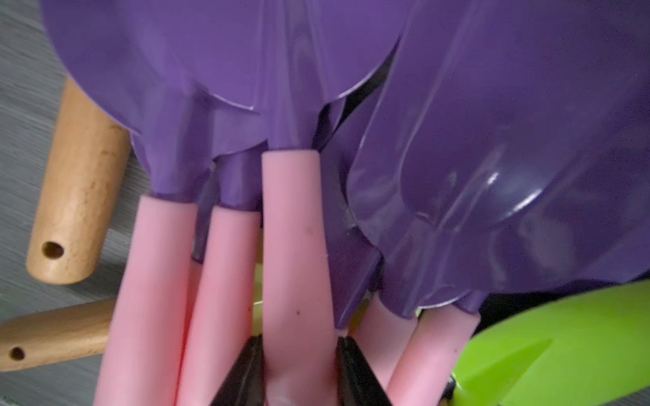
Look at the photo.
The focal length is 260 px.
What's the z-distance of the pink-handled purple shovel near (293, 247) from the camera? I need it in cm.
7.5
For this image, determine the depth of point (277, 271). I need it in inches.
3.0
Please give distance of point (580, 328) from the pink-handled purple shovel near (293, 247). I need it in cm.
11.8
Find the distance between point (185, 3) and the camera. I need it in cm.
6.8
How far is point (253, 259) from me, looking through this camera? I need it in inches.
3.5
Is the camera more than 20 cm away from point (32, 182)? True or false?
False.
